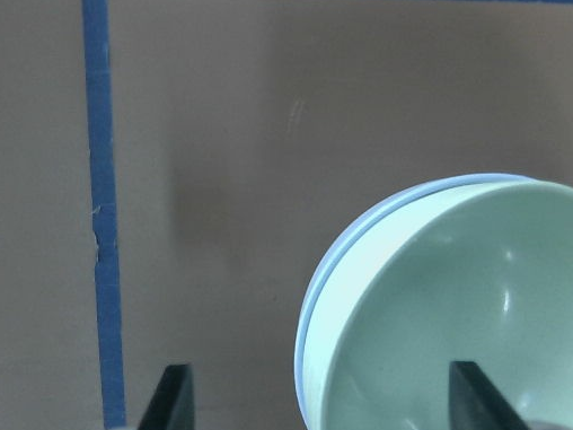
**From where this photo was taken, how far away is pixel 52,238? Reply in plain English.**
The depth is 8.7 inches.

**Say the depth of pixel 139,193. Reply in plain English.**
8.8 inches from the camera.

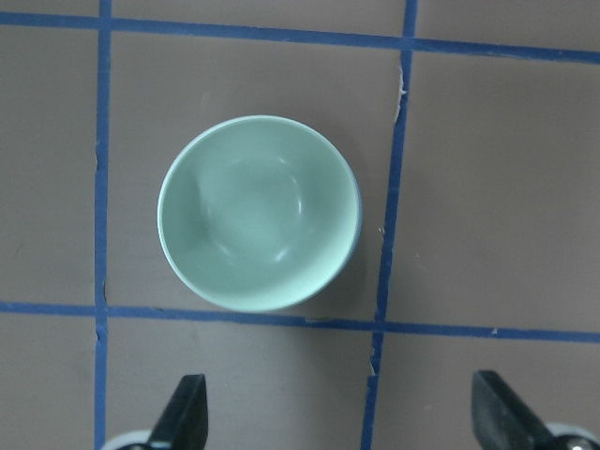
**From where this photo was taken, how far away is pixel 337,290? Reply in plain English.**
The depth is 14.7 inches.

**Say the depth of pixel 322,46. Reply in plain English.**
13.7 inches from the camera.

